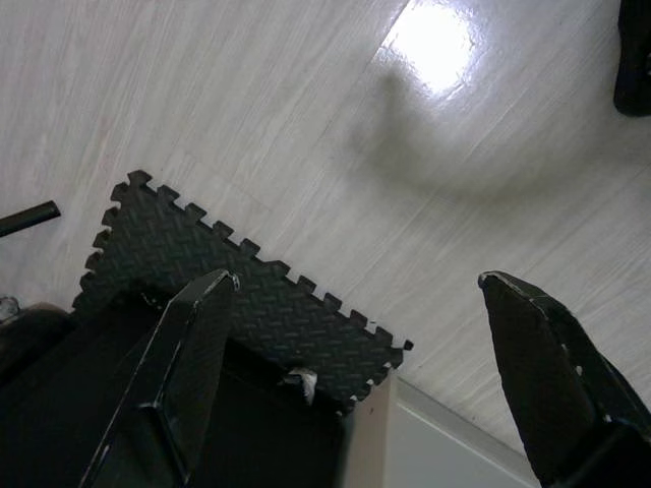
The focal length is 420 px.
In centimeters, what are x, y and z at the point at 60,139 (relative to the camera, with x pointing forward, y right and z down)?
(62.4, -40.8, -15.2)

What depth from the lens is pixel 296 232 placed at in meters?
0.611

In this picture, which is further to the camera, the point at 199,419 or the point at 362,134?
the point at 362,134

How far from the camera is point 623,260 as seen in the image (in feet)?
1.794

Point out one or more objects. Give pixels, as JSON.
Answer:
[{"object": "mat", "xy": [240, 295]}]

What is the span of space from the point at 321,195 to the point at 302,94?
138 mm

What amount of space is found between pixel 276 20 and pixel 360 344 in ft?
1.530

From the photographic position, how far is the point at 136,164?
61.6 cm

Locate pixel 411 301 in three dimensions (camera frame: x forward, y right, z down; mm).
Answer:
(620, 121, 91)

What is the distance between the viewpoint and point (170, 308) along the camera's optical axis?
3.34 inches

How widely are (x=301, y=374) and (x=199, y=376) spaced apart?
0.623 metres

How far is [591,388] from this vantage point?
69mm

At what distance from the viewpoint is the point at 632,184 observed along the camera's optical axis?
1.684 feet

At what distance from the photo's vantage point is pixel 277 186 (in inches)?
23.31

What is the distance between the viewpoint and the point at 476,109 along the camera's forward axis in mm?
516

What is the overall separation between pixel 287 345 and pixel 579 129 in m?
0.504

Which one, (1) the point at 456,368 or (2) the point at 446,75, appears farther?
(1) the point at 456,368

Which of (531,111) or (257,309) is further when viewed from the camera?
(257,309)
